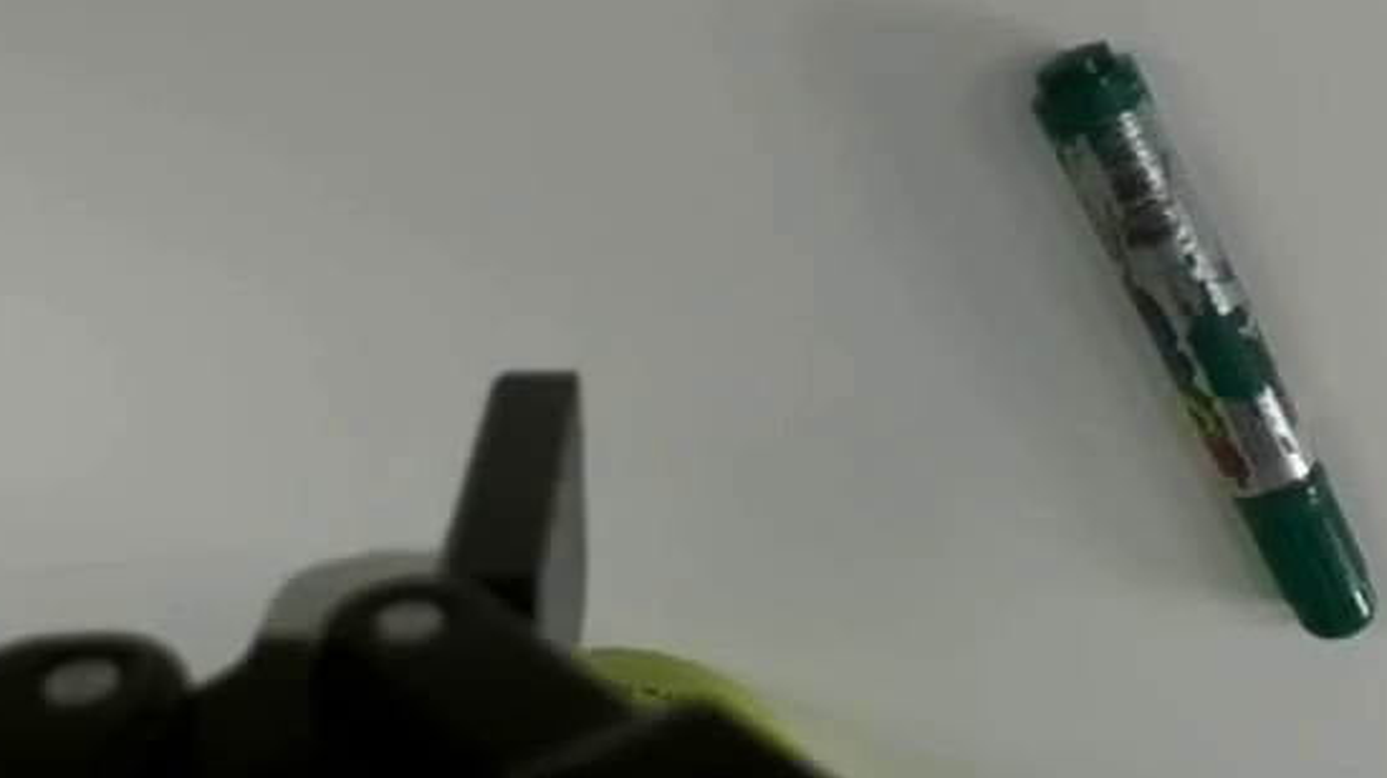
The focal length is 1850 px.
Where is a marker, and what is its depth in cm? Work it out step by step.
Location: (1097, 109)
Edge pixels: (1066, 50), (1358, 633)
Span in the image = √((1358 − 1066)² + (633 − 50)²) = 652 px
Real span ≈ 12.3 cm
Depth = focal length × real span ÷ span in the image = 1850 × 12.3 ÷ 652 = 34.9 cm
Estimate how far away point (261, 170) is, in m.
0.34
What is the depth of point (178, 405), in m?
0.35
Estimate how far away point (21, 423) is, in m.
0.36
